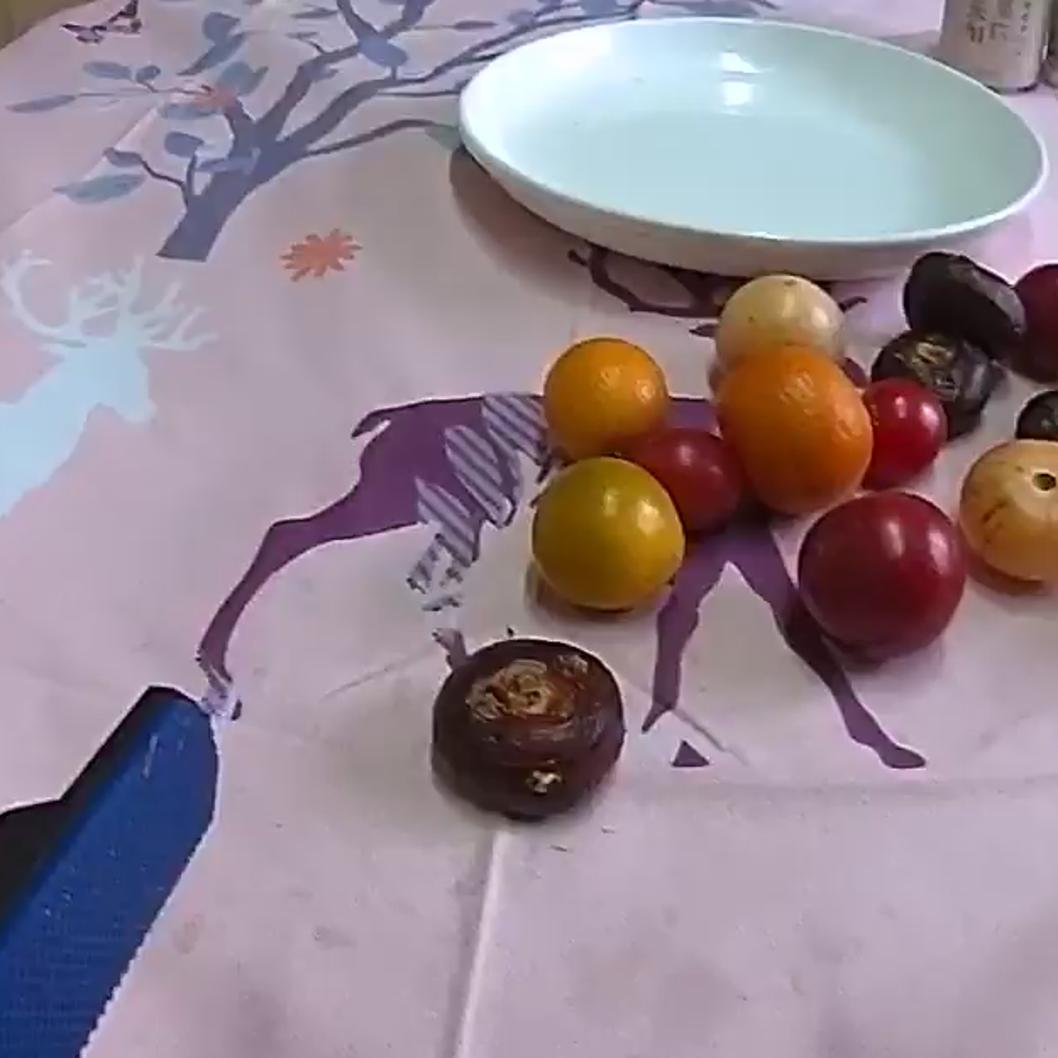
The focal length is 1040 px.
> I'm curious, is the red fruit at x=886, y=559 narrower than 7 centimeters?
Yes
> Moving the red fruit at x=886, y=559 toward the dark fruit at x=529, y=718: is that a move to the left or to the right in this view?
Left
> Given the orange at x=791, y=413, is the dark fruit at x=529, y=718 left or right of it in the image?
Left
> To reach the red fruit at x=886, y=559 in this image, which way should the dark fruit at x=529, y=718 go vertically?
Up
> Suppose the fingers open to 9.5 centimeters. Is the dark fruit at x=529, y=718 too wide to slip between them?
No
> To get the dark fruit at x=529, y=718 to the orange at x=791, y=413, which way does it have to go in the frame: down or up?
Up
